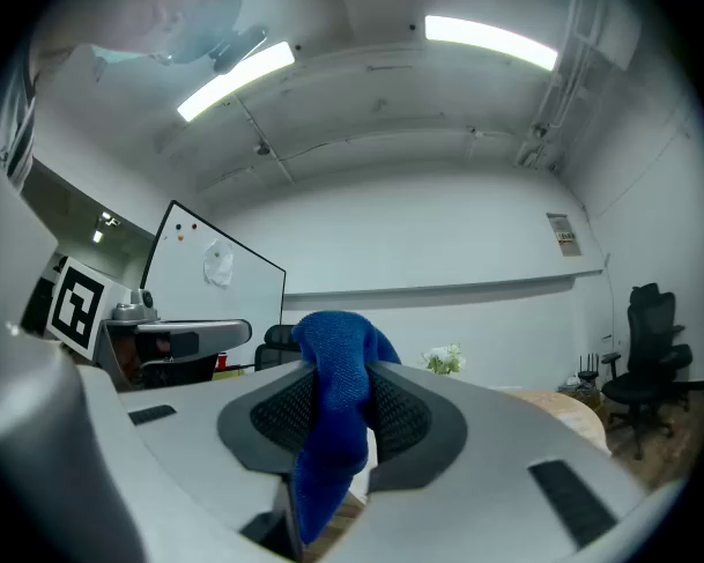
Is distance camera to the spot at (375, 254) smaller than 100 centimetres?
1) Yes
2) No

2

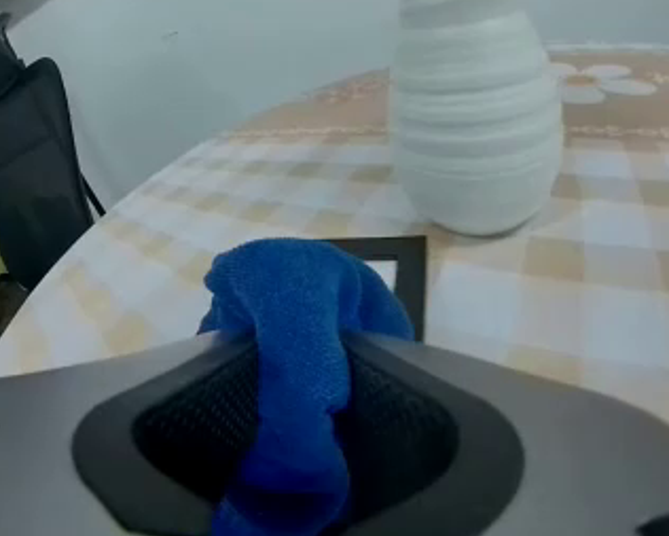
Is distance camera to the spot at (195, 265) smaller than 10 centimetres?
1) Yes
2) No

2

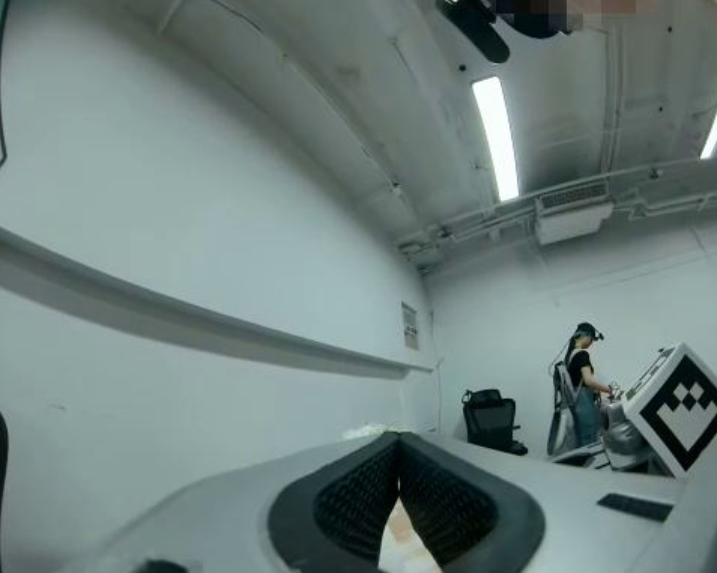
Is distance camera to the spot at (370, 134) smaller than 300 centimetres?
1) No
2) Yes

2

